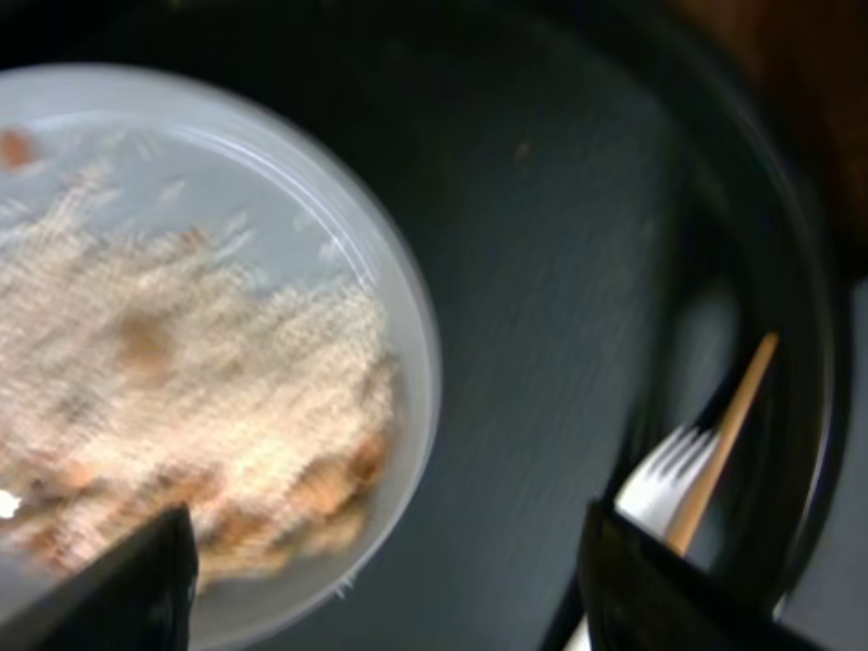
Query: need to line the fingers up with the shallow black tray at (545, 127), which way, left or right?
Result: Should be right.
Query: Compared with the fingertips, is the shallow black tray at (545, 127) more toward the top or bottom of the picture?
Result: The shallow black tray at (545, 127) is closer to the top edge than the fingertips.
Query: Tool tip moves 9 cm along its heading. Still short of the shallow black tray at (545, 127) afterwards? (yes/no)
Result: yes
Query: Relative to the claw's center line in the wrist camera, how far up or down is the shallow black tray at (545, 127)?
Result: Moving 4.6 cm up aligns it.
